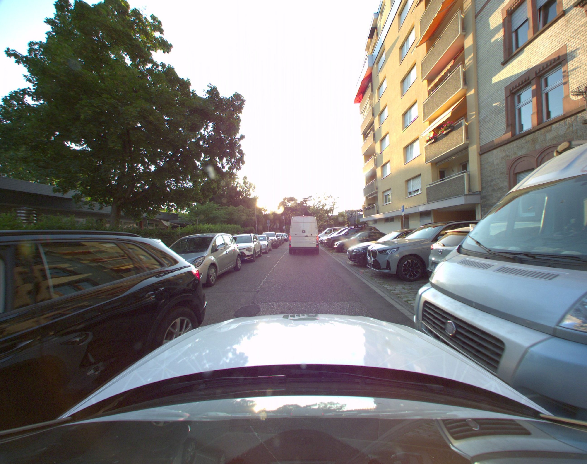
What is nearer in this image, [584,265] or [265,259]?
[584,265]

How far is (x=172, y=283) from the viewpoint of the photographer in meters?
2.30

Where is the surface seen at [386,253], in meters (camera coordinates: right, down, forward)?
(2.65, 0.67, 6.58)

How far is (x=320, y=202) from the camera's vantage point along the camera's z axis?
64157 mm

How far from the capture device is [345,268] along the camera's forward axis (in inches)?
361

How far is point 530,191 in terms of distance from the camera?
7.84ft

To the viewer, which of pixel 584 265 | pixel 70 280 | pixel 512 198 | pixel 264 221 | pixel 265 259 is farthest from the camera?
pixel 264 221

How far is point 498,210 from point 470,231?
14.7 inches

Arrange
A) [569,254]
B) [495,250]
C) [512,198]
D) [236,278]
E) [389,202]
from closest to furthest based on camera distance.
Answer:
[569,254]
[495,250]
[512,198]
[236,278]
[389,202]

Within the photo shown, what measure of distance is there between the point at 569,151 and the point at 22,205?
63.4ft

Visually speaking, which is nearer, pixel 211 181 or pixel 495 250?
pixel 495 250

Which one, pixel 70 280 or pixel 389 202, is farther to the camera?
pixel 389 202

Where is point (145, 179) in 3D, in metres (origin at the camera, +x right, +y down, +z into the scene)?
(-6.21, -2.07, 8.94)

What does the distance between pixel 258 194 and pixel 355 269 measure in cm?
6188

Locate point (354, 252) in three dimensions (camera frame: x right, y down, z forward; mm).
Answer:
(2423, 907, 9445)

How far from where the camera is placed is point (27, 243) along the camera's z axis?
1417 millimetres

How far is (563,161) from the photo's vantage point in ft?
7.63

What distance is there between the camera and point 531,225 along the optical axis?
2019 millimetres

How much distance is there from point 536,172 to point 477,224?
83cm

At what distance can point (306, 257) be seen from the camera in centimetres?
1330

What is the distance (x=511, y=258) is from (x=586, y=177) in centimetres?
92

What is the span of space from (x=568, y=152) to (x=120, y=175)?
1085cm

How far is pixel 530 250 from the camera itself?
187cm
